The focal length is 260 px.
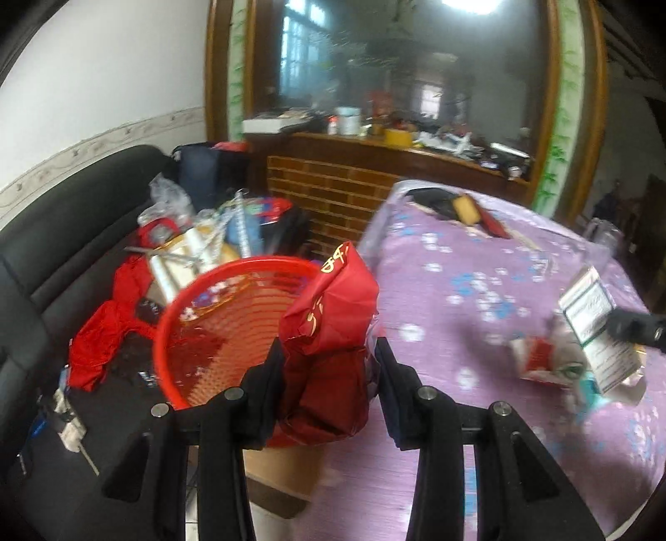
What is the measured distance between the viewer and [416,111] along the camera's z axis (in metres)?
0.83

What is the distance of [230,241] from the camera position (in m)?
0.83

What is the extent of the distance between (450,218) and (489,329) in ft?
0.97

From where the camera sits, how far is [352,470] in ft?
0.50

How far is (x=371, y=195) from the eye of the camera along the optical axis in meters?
0.93

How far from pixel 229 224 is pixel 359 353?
895mm

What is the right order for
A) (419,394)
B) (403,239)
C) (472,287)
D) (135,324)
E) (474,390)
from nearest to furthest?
1. (419,394)
2. (474,390)
3. (472,287)
4. (403,239)
5. (135,324)

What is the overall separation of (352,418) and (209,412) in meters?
0.05

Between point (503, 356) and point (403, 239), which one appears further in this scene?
point (403, 239)

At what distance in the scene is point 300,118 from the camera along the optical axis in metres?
0.89

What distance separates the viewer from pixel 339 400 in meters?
0.09

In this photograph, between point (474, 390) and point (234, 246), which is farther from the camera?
point (234, 246)

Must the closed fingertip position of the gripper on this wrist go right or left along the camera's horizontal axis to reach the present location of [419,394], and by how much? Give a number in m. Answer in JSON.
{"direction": "right", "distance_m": 0.029}

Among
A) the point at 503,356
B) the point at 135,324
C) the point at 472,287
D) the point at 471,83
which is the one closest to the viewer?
the point at 503,356

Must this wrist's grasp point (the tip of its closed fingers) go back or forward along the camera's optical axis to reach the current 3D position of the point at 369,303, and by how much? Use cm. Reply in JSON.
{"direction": "back", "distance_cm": 2.9}

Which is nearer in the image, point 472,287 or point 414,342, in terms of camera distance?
point 414,342

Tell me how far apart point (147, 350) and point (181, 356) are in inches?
19.53

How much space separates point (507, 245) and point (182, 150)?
114.3 centimetres

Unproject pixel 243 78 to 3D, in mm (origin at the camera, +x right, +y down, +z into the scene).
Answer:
(-383, -875, 816)

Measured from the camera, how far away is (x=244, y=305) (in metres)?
0.29

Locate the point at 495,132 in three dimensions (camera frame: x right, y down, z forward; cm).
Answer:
(67.0, -59.4, 76.2)

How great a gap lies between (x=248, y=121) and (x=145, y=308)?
832mm

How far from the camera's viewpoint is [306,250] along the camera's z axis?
43.99 inches

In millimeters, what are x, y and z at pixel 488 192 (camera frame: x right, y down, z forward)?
(573, -312, 767)

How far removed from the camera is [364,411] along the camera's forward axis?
88mm

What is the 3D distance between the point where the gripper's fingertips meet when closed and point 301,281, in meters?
0.17

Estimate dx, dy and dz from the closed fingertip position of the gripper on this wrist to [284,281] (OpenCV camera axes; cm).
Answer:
(-5.4, -3.1, 16.4)
